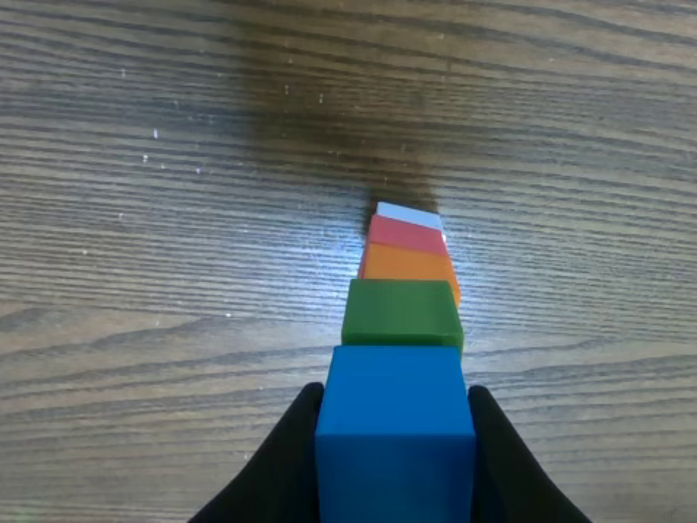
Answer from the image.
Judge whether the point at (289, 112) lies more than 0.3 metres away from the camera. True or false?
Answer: False.
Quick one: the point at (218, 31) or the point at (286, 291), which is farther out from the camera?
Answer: the point at (286, 291)
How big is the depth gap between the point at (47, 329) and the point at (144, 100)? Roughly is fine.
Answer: Depth difference is 0.04 metres.
